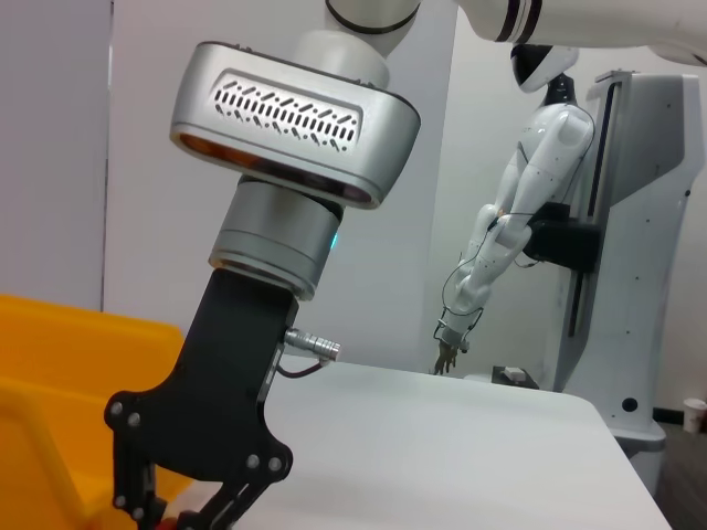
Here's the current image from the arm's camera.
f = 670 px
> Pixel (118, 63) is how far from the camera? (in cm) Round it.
81 cm
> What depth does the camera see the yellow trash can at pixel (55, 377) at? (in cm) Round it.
49 cm
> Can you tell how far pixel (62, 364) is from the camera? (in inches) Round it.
19 in
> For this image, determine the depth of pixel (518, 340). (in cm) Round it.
258 cm
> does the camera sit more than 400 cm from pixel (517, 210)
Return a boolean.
false
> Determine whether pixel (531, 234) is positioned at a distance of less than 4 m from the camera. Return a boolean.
true
